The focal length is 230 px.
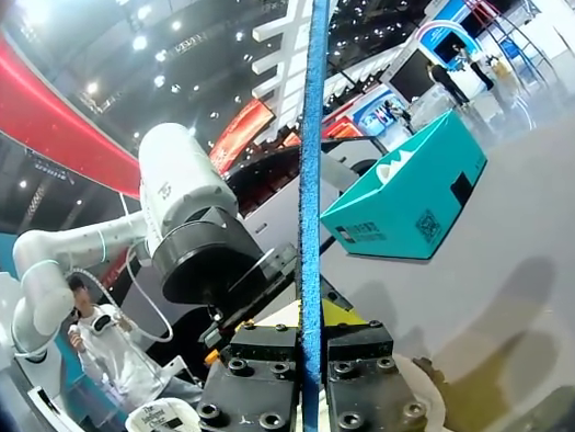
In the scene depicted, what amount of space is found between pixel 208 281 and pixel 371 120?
7.842 m

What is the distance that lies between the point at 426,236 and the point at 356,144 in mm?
2786

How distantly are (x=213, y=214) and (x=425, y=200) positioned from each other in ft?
1.009

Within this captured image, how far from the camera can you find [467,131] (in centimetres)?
35.9

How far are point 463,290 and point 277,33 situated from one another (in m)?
7.014

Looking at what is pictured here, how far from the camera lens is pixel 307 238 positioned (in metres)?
0.081

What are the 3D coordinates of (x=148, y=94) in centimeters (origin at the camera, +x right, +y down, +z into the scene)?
(-341.6, -285.6, 428.4)

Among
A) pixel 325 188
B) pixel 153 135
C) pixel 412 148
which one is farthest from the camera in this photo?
pixel 325 188

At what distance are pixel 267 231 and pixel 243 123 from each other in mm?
4890

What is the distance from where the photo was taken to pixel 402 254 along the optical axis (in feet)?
1.244

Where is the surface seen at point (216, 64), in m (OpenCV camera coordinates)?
(-1.929, -3.856, 4.843)

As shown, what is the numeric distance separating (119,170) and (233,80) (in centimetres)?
385.7

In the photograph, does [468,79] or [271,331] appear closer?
[271,331]

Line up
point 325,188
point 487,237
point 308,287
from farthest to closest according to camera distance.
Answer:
point 325,188 → point 487,237 → point 308,287

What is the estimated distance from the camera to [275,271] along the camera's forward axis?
0.183 meters

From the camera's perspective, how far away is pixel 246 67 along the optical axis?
5.486 metres

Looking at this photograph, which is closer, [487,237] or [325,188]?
[487,237]

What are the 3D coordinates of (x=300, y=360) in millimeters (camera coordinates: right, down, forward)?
(4, 54, 75)

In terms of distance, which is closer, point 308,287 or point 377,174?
point 308,287

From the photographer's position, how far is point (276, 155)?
261.5cm

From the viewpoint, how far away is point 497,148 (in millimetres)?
346

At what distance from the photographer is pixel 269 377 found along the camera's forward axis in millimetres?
63

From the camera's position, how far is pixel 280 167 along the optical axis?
2810 mm
